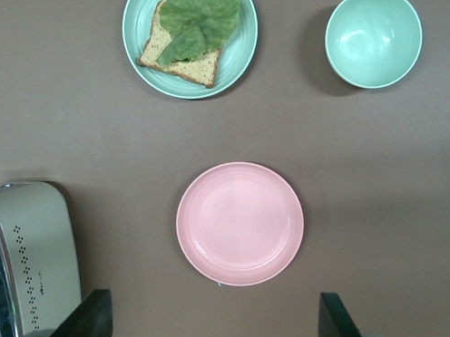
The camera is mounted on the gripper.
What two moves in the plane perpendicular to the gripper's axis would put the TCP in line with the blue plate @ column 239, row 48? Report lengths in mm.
Move 10 millimeters to the right and 225 millimeters up.

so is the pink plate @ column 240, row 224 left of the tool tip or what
No

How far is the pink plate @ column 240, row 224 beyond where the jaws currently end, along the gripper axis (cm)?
Approximately 40.0 centimeters.

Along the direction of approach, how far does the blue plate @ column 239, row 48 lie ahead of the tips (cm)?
38.3 centimeters along the approach axis.

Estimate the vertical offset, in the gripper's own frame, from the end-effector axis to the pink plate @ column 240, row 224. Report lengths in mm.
You'd move 46 millimeters down.

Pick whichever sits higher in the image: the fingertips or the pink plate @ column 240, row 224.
The pink plate @ column 240, row 224 is higher in the image.

